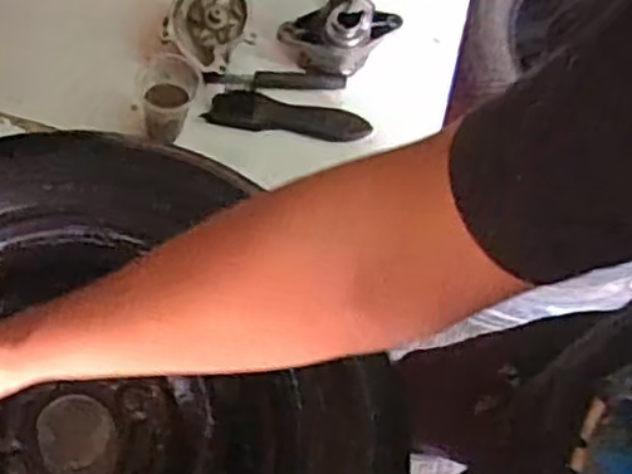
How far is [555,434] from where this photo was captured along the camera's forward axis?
580 mm

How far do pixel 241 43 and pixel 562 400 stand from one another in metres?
0.54

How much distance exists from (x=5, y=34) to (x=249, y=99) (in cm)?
28.5

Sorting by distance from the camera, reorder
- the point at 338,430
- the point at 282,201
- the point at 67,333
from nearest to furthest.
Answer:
the point at 282,201, the point at 67,333, the point at 338,430

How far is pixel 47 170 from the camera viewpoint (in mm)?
662

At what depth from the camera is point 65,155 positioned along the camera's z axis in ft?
2.20

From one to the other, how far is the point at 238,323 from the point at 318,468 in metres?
0.25

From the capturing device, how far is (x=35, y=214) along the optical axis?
0.65 meters

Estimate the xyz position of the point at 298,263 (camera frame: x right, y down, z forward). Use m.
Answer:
(-0.010, 0.013, 0.398)

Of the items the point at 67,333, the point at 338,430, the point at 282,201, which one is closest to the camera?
the point at 282,201

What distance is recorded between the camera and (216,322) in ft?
1.39

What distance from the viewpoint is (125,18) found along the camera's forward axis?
0.95 metres

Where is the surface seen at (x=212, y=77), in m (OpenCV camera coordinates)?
(-0.118, -0.180, 0.907)

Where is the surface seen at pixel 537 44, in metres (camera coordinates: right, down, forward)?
(0.350, -0.312, 1.430)

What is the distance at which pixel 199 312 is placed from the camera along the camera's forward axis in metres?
0.42

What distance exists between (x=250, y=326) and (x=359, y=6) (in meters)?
0.58

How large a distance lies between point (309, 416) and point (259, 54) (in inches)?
18.62

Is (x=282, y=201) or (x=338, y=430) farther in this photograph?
(x=338, y=430)

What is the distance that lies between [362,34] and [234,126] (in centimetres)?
17.4

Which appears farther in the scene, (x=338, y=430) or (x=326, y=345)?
(x=338, y=430)

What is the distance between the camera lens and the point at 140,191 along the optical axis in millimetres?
678

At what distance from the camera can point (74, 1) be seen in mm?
922
